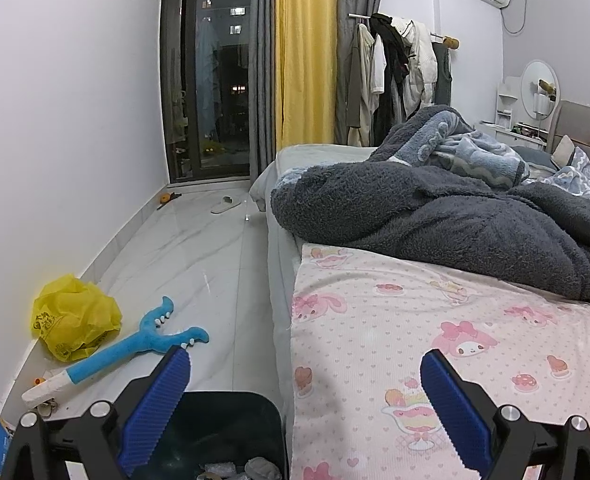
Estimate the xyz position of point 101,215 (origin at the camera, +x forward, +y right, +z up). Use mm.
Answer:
(1210, -964, 147)

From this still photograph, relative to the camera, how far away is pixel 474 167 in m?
0.59

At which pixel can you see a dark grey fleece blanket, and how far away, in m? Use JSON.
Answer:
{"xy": [447, 224], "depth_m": 0.357}

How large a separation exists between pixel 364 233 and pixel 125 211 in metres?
1.56

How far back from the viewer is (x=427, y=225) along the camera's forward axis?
364 millimetres

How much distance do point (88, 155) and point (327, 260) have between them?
1.30 m

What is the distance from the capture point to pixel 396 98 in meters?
1.76

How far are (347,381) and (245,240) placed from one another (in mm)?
1254

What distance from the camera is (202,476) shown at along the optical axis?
0.43 metres

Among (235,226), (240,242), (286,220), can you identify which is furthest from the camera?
(235,226)

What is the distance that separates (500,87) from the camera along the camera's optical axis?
1.90 m

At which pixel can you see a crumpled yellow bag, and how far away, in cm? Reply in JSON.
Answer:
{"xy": [72, 316], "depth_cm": 69.6}

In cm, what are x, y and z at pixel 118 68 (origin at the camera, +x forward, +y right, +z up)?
(122.0, -100.9, 101.4)

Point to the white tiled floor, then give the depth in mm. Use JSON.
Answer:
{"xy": [202, 257], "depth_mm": 1296}

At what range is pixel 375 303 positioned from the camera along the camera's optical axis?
0.961 feet

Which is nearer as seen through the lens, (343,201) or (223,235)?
(343,201)

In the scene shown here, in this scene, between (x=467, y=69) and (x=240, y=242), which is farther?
(x=467, y=69)

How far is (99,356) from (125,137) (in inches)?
52.06

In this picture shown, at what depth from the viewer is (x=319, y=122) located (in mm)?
1953

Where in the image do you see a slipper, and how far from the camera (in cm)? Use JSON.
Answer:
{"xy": [223, 205], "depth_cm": 188.7}

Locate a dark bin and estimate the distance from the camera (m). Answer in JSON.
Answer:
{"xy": [230, 408], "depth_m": 0.381}

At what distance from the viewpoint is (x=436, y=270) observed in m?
0.35
